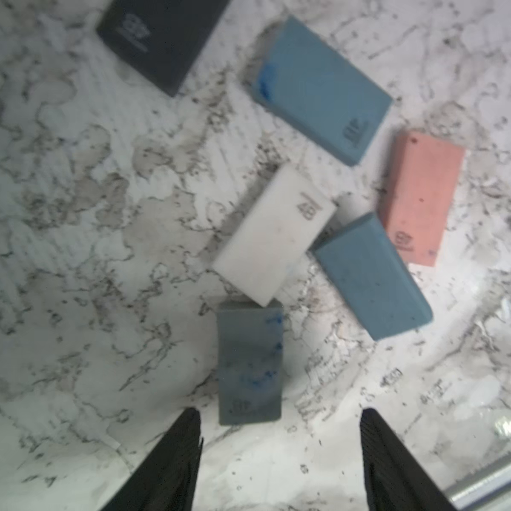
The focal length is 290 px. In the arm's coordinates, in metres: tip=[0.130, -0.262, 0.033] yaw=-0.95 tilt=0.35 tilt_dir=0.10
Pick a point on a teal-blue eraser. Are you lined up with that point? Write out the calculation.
Teal-blue eraser: pixel (250, 325)
Where the gripper would land: (268, 394)
Gap right in the picture ≈ -0.007 m
Gap up in the picture ≈ 0.026 m
Picture right, in the arm's axes = (cos(yaw), sin(yaw)) = (cos(-0.95), sin(-0.95)) = (0.582, -0.813)
Picture up, in the arm's axes = (-sin(yaw), cos(yaw)) = (0.813, 0.582)
Move = gap right · picture right + gap up · picture up = -0.007 · (0.582, -0.813) + 0.026 · (0.813, 0.582) = (0.017, 0.021) m
New position = tip + move = (0.130, -0.262) + (0.017, 0.021) = (0.147, -0.241) m
Length of the move = √(0.017² + 0.021²) = 0.027 m
Lined up (within 0.02 m)? 0.027 ≥ 0.02, so no
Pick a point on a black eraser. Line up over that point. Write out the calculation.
Black eraser: pixel (156, 33)
Where the gripper would land: (268, 394)
Gap right in the picture ≈ -0.033 m
Gap up in the picture ≈ 0.115 m
Picture right, in the arm's axes = (cos(yaw), sin(yaw)) = (cos(-0.95), sin(-0.95)) = (0.582, -0.813)
Picture up, in the arm's axes = (-sin(yaw), cos(yaw)) = (0.813, 0.582)
Move = gap right · picture right + gap up · picture up = -0.033 · (0.582, -0.813) + 0.115 · (0.813, 0.582) = (0.074, 0.094) m
New position = tip + move = (0.130, -0.262) + (0.074, 0.094) = (0.204, -0.168) m
Length of the move = √(0.074² + 0.094²) = 0.120 m
Lined up before the move (within 0.02 m)? 0.120 ≥ 0.02, so no
